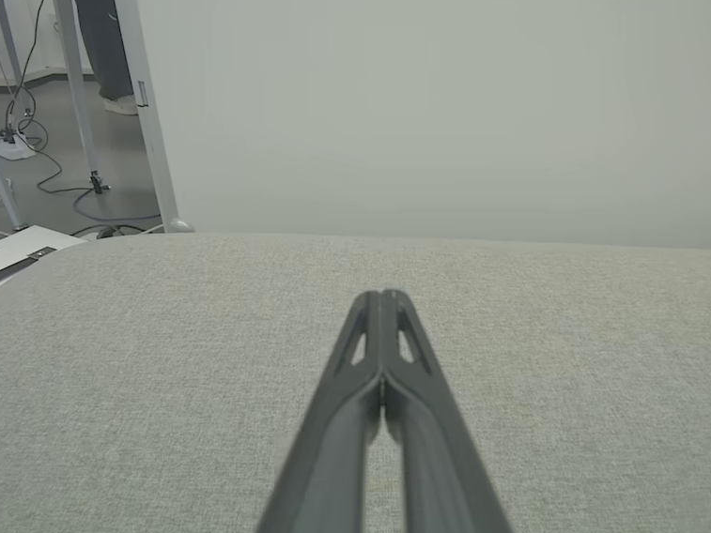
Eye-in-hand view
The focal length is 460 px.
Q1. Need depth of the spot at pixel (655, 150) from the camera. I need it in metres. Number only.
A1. 0.577

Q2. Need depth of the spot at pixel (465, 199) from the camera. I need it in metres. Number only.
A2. 0.639

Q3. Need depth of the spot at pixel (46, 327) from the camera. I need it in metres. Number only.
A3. 0.320

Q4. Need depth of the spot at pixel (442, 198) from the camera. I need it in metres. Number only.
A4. 0.643

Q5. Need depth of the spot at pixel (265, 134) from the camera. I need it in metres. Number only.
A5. 0.618

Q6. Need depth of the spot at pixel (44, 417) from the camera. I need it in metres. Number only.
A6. 0.250

